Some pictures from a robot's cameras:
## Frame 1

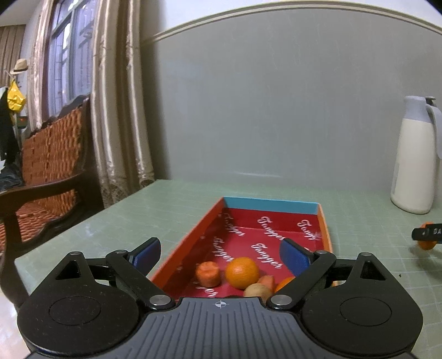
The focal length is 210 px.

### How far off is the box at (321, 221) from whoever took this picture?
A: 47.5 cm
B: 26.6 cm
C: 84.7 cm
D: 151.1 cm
B: 26.6 cm

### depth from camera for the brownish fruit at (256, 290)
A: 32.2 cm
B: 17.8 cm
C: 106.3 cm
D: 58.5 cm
B: 17.8 cm

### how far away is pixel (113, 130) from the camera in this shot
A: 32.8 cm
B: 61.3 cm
B: 61.3 cm

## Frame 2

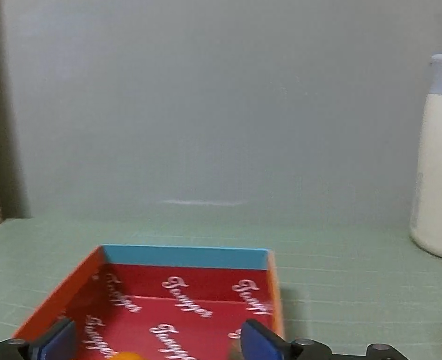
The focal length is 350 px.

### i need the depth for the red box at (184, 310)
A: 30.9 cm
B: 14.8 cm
A: 30.9 cm

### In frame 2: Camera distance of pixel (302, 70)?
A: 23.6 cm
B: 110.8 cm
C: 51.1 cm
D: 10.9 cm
C: 51.1 cm

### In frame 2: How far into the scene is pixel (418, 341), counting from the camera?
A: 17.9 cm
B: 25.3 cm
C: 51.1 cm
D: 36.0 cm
B: 25.3 cm

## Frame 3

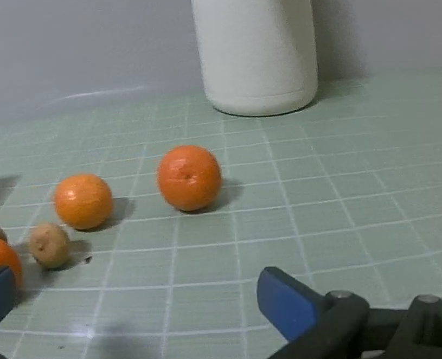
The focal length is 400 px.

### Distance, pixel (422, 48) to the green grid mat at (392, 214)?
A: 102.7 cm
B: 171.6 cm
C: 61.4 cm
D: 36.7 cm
D: 36.7 cm

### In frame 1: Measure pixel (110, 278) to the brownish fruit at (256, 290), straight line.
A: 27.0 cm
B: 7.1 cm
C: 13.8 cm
C: 13.8 cm

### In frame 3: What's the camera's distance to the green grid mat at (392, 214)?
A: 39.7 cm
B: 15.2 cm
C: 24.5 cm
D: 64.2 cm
C: 24.5 cm

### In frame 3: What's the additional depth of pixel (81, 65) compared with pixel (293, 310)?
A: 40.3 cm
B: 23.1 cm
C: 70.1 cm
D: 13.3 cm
A: 40.3 cm

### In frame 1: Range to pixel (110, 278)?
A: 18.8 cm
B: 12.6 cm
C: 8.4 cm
C: 8.4 cm

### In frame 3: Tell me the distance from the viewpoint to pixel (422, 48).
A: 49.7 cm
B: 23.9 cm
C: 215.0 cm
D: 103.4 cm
A: 49.7 cm

